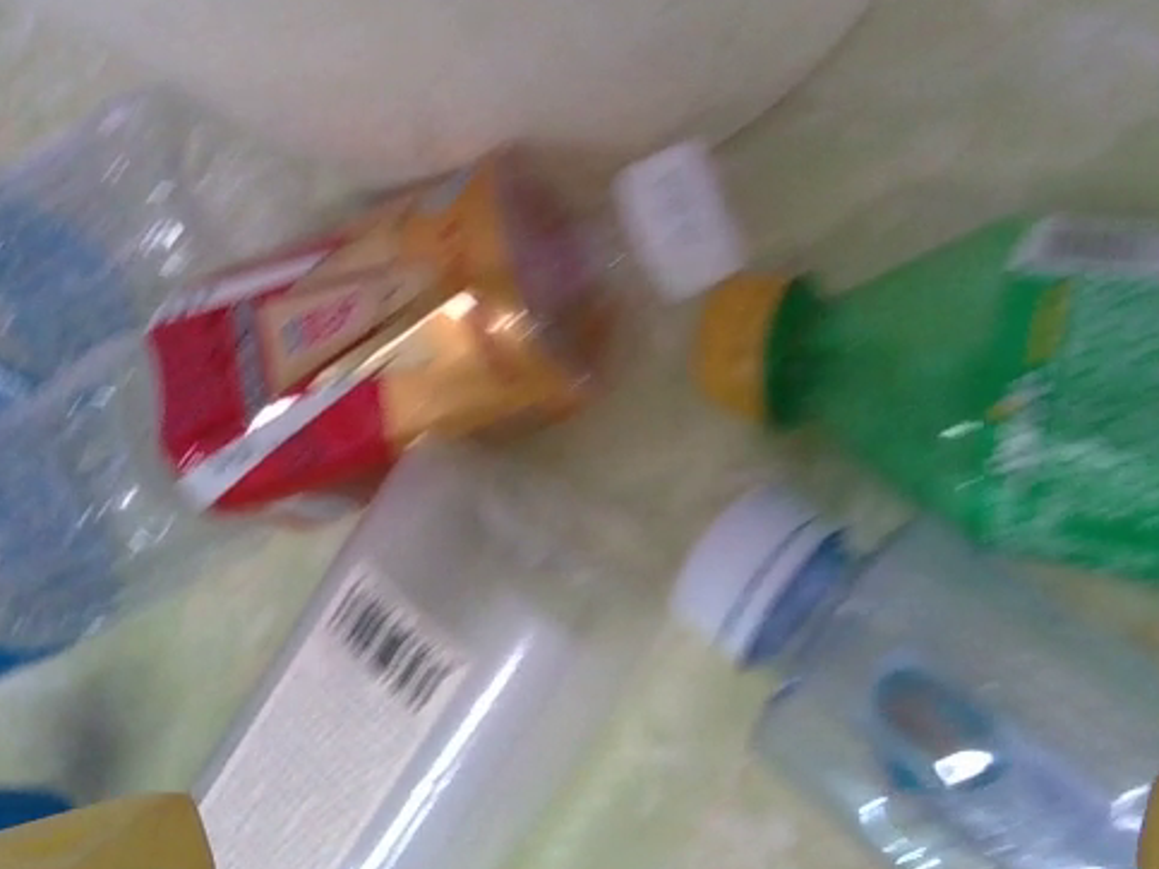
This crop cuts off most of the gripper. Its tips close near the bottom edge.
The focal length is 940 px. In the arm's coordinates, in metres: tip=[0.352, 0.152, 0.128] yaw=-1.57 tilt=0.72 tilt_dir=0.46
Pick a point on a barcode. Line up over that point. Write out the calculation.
Barcode: at (394, 642)
Spot straight below the gripper: (819, 758)
Error right in the picture ≈ -0.075 m
Error up in the picture ≈ 0.020 m
Picture right, in the arm's axes = (cos(yaw), sin(yaw)) = (cos(-1.57), sin(-1.57)) = (0.001, -1.000)
Picture up, in the arm's axes = (-sin(yaw), cos(yaw)) = (1.000, 0.001)
Move = error right * picture right + error up * picture up = -0.075 * (0.001, -1.000) + 0.020 * (1.000, 0.001) = (0.020, 0.075) m
Target = tip + move = (0.352, 0.152) + (0.020, 0.075) = (0.372, 0.227) m
Distance to move = sqrt(0.020^2 + 0.075^2) = 0.078 m
Already lined up (within 0.02 m)? 0.078 >= 0.02, so no
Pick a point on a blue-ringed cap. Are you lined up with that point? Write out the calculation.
Blue-ringed cap: at (961, 776)
Spot straight below the gripper: (819, 758)
Error right in the picture ≈ 0.022 m
Error up in the picture ≈ -0.002 m
Picture right, in the arm's axes = (cos(yaw), sin(yaw)) = (cos(-1.57), sin(-1.57)) = (0.001, -1.000)
Picture up, in the arm's axes = (-sin(yaw), cos(yaw)) = (1.000, 0.001)
Move = error right * picture right + error up * picture up = 0.022 * (0.001, -1.000) + (-0.002) * (1.000, 0.001) = (-0.002, -0.022) m
Target = tip + move = (0.352, 0.152) + (-0.002, -0.022) = (0.350, 0.130) m
Distance to move = sqrt((-0.002)^2 + (-0.022)^2) = 0.022 m
Lined up (within 0.02 m)? 0.022 >= 0.02, so no
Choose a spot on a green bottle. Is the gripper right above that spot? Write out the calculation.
Green bottle: at (1105, 406)
Spot straight below the gripper: (819, 758)
Error right in the picture ≈ 0.048 m
Error up in the picture ≈ 0.052 m
Picture right, in the arm's axes = (cos(yaw), sin(yaw)) = (cos(-1.57), sin(-1.57)) = (0.001, -1.000)
Picture up, in the arm's axes = (-sin(yaw), cos(yaw)) = (1.000, 0.001)
Move = error right * picture right + error up * picture up = 0.048 * (0.001, -1.000) + 0.052 * (1.000, 0.001) = (0.052, -0.048) m
Target = tip + move = (0.352, 0.152) + (0.052, -0.048) = (0.404, 0.104) m
Distance to move = sqrt(0.052^2 + (-0.048)^2) = 0.071 m
Lined up (within 0.02 m)? 0.071 >= 0.02, so no
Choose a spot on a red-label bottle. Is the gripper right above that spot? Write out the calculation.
Red-label bottle: at (358, 358)
Spot straight below the gripper: (819, 758)
Error right in the picture ≈ -0.086 m
Error up in the picture ≈ 0.077 m
Picture right, in the arm's axes = (cos(yaw), sin(yaw)) = (cos(-1.57), sin(-1.57)) = (0.001, -1.000)
Picture up, in the arm's axes = (-sin(yaw), cos(yaw)) = (1.000, 0.001)
Move = error right * picture right + error up * picture up = -0.086 * (0.001, -1.000) + 0.077 * (1.000, 0.001) = (0.077, 0.086) m
Target = tip + move = (0.352, 0.152) + (0.077, 0.086) = (0.429, 0.238) m
Distance to move = sqrt(0.077^2 + 0.086^2) = 0.115 m
Lined up (within 0.02 m)? 0.115 >= 0.02, so no
